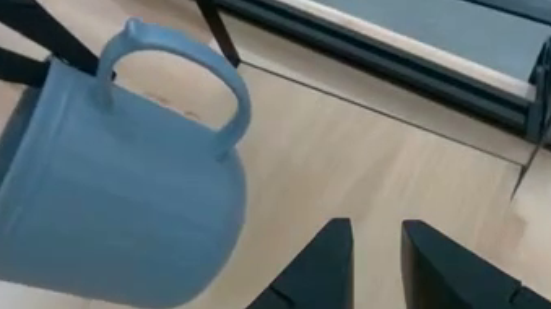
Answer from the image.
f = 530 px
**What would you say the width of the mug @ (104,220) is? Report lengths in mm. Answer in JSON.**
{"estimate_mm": 102}

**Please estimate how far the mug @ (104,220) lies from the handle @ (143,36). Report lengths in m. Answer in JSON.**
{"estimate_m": 0.065}

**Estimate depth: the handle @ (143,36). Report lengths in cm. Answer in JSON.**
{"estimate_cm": 17.8}

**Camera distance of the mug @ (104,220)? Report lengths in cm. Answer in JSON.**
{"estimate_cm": 18.4}

